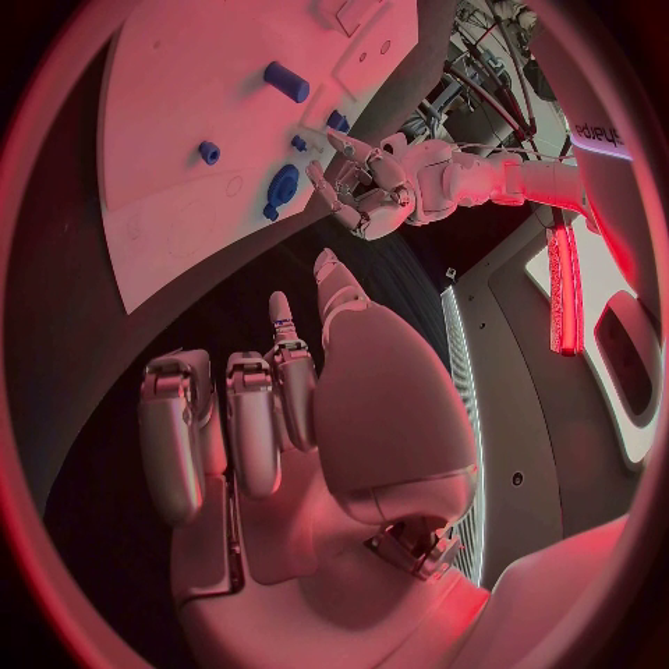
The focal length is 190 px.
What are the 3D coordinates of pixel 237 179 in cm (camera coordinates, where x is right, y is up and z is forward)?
(-10.5, 14.2, 17.4)

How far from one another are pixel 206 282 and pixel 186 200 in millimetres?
167

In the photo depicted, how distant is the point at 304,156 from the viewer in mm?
255

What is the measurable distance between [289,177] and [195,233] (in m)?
0.152

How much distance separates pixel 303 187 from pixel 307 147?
10.2 cm

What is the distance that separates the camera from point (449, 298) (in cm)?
267.2

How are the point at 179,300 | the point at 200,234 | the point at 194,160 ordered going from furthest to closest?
the point at 179,300
the point at 200,234
the point at 194,160

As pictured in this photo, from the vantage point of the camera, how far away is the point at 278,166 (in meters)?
0.220

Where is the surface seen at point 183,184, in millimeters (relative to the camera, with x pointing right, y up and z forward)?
(-128, 105, 116)

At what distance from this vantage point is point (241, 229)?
26.0 cm

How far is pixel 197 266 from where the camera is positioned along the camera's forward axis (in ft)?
0.754

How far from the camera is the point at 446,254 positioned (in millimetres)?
2492

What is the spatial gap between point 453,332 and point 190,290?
9.275ft

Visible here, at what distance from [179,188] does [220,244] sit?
0.126 m

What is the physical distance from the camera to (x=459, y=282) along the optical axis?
2.608 metres

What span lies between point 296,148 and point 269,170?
0.050 m

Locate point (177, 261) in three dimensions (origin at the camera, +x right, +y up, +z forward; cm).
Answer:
(-18.0, 6.9, 17.5)

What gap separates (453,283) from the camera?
2722 millimetres

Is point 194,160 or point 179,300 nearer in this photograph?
point 194,160

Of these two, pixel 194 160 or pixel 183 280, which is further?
pixel 183 280

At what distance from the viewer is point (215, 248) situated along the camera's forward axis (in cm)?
23.3

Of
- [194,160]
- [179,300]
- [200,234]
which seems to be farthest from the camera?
[179,300]
